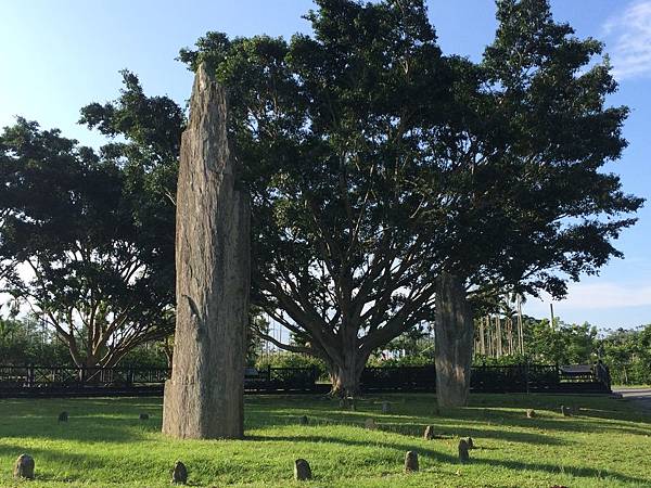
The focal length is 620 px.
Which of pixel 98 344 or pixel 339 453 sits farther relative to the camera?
pixel 98 344

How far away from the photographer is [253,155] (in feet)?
63.4

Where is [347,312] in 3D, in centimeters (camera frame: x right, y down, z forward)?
(82, 255, 2283)

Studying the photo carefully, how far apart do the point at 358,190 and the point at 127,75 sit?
9302 millimetres

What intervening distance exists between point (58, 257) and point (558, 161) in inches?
803

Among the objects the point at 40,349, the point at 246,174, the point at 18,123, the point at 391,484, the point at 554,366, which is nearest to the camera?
the point at 391,484

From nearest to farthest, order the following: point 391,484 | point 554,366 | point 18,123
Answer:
point 391,484
point 18,123
point 554,366

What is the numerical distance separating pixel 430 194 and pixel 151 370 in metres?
14.7

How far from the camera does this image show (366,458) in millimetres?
8211

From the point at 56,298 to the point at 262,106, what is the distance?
13223 millimetres

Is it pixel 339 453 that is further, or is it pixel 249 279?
pixel 249 279

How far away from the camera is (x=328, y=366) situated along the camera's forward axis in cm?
2402

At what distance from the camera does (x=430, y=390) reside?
28188 millimetres

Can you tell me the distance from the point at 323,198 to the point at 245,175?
8.47ft

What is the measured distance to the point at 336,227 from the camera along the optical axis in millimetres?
21125

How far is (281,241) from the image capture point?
21547 millimetres

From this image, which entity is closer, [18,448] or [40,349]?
[18,448]

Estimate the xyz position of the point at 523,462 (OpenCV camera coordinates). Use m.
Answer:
(2.72, 3.01, 8.47)

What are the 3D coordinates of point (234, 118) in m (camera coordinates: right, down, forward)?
(-3.08, -4.26, 20.94)

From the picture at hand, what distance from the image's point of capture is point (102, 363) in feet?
94.9

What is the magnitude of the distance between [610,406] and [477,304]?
6.44 meters

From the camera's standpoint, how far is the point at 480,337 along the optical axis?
6744 centimetres

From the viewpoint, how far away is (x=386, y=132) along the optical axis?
2039 centimetres
